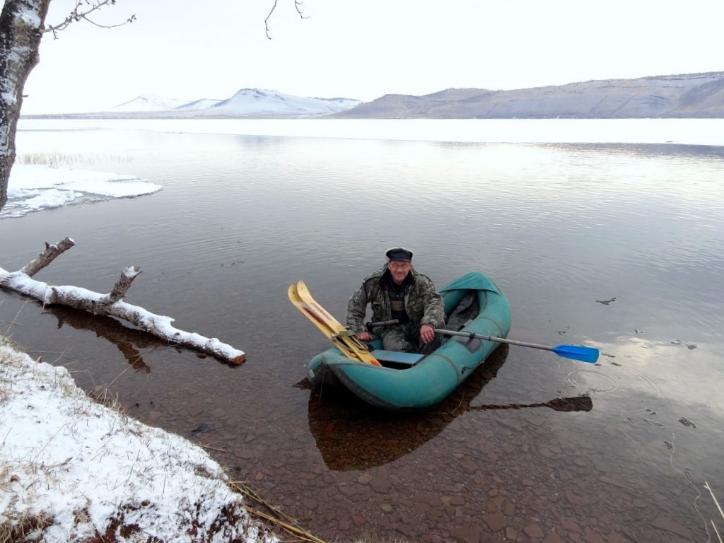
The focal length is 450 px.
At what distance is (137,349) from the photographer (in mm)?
6906

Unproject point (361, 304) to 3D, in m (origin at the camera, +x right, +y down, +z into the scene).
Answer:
(-0.01, 0.47, 6.40)

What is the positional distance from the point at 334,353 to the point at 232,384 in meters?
1.60

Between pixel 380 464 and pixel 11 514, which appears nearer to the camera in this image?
pixel 11 514

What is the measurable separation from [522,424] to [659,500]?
1.48 metres

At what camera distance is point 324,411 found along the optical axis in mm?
5539

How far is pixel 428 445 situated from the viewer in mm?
5066

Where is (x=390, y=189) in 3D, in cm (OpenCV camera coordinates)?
(123, -354, 1920)

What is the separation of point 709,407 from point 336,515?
4855 mm

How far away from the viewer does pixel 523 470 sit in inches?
185

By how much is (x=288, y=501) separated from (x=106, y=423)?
5.84 feet

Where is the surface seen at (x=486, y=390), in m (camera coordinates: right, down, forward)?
(1.70, 1.62, 6.10)

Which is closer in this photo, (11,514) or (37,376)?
(11,514)

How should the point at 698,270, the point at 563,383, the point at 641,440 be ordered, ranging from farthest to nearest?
the point at 698,270 → the point at 563,383 → the point at 641,440

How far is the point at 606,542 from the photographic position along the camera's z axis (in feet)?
12.8

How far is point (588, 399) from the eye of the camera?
5.86 m

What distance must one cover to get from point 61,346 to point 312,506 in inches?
204

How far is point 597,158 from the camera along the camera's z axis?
3006 cm

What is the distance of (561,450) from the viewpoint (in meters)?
5.00

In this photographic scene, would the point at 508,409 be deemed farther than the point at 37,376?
Yes

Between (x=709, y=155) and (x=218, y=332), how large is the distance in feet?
118

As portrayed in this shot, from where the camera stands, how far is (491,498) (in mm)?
4336

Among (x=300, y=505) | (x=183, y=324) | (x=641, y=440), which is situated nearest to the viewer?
(x=300, y=505)
